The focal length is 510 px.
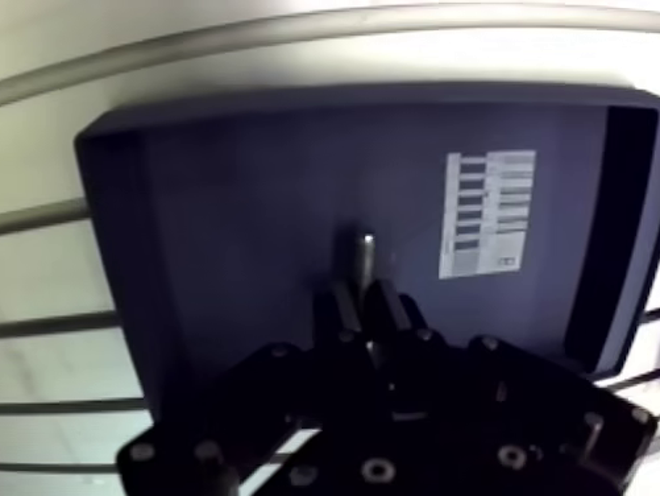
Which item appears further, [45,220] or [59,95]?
[45,220]

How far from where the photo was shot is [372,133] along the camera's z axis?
0.16 meters

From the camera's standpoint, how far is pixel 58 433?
22.3 cm

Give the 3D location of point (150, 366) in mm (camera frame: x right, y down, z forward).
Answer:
(-63, 42, 169)

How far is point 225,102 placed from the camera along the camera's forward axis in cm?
14.6

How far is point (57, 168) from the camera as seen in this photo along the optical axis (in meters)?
0.16

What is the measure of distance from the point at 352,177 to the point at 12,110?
123 millimetres

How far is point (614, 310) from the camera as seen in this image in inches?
7.50

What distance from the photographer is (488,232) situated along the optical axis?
188 mm

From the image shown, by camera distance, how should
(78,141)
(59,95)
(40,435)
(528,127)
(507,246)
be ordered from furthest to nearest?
(40,435), (507,246), (528,127), (59,95), (78,141)

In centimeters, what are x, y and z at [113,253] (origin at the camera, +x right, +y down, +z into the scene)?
(-6.6, 0.2, 14.6)

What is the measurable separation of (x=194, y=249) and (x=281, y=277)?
0.110ft

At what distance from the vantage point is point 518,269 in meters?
0.20

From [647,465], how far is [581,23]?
0.31 metres

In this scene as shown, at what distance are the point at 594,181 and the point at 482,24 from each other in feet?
0.25

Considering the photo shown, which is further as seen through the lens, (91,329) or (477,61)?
(91,329)

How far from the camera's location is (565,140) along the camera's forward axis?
0.569 feet

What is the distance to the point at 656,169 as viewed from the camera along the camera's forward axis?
15.9 cm

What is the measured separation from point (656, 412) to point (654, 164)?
0.21m

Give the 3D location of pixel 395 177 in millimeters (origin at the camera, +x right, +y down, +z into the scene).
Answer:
(23, -24, 173)

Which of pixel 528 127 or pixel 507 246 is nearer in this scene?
pixel 528 127

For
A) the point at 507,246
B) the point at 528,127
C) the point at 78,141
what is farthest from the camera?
the point at 507,246

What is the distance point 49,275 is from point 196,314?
63mm
